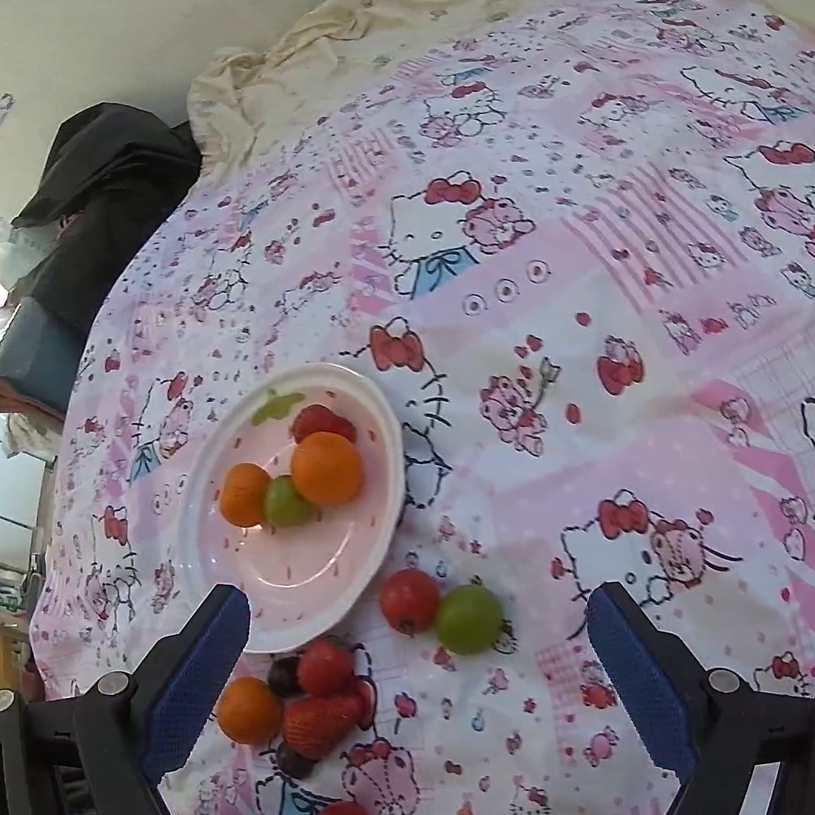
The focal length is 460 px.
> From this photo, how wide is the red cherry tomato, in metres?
0.029 m.
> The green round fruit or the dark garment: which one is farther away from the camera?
The dark garment.
